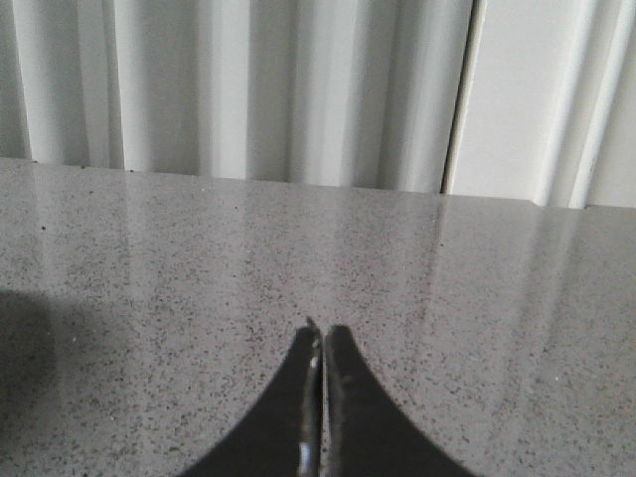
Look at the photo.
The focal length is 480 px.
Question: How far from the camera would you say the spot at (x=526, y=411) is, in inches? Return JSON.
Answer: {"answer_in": 10}

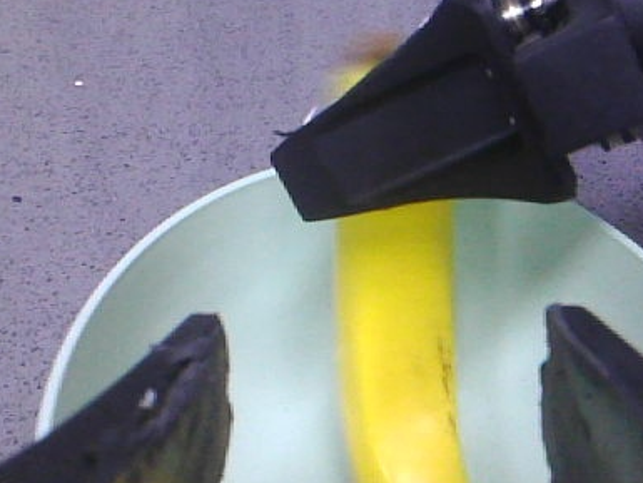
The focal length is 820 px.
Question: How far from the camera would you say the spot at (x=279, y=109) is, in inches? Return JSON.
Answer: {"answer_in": 18}

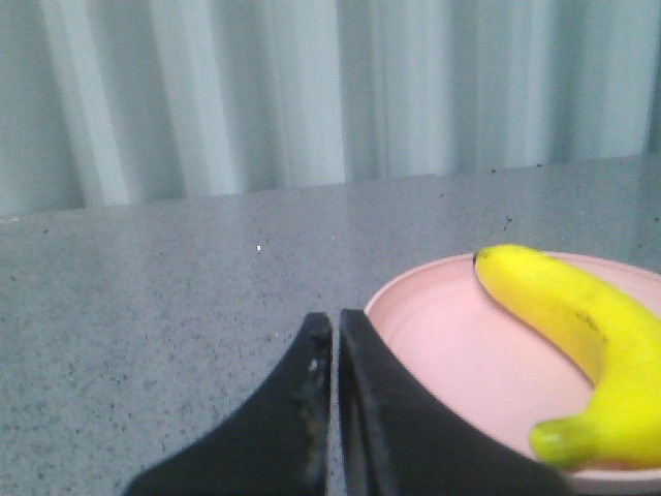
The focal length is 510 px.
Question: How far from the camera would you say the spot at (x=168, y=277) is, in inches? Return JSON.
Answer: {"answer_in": 18}

